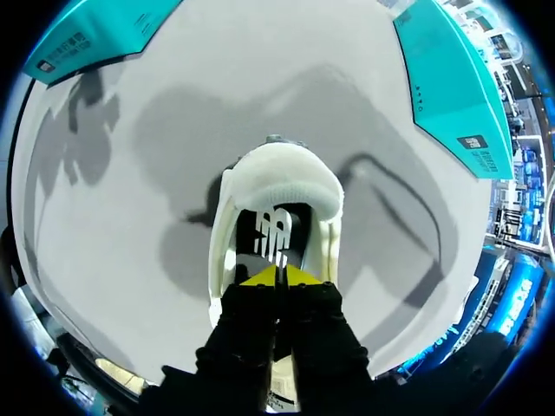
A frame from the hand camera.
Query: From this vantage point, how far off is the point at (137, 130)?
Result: Approx. 0.145 m.
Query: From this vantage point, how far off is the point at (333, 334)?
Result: Approx. 0.055 m.
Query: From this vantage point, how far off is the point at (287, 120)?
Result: Approx. 0.178 m.
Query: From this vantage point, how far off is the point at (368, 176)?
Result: Approx. 0.201 m.
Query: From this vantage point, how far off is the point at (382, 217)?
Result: Approx. 0.211 m.
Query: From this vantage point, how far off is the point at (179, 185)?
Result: Approx. 0.162 m.
